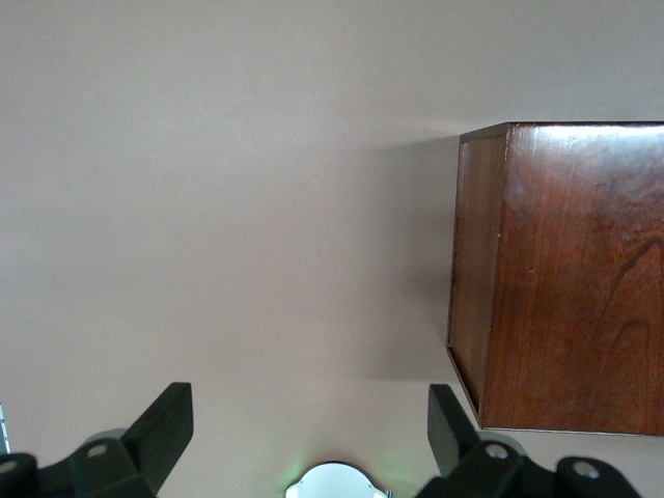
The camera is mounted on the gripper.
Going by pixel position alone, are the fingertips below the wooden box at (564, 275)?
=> yes
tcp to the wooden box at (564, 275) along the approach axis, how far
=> 25.9 cm
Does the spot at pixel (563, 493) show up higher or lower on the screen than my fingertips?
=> lower
